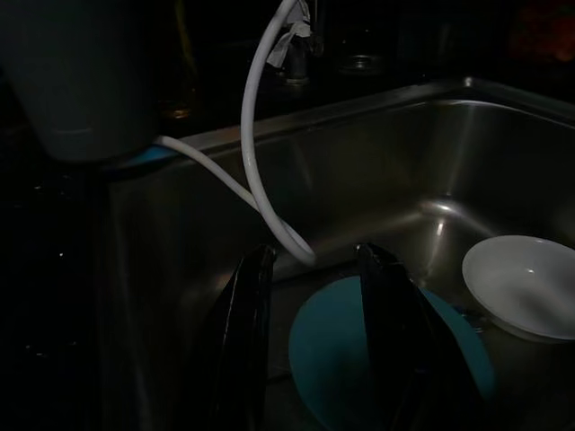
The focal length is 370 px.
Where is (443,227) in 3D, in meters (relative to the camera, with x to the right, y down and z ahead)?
(0.232, 0.023, 0.556)

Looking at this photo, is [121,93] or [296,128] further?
[296,128]

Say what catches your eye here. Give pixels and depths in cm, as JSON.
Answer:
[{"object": "white bowl", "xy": [520, 285], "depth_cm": 45.6}, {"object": "blue plate", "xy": [333, 351], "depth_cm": 40.4}]

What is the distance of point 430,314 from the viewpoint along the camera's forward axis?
7.6cm

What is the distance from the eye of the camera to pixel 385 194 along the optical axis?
1.762ft

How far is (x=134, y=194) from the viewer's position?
35.2 centimetres

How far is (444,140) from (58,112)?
1.531 feet

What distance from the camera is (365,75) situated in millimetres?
508

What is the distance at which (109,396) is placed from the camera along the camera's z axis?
6.76 inches

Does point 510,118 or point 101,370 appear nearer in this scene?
point 101,370

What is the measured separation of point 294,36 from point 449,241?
0.354 m

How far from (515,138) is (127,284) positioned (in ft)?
1.625

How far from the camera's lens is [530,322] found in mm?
411

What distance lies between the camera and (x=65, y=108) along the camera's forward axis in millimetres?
306

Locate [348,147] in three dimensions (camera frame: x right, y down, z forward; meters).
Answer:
(0.074, -0.083, 0.470)

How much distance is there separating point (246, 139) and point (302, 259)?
0.116 meters

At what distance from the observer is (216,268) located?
468 millimetres
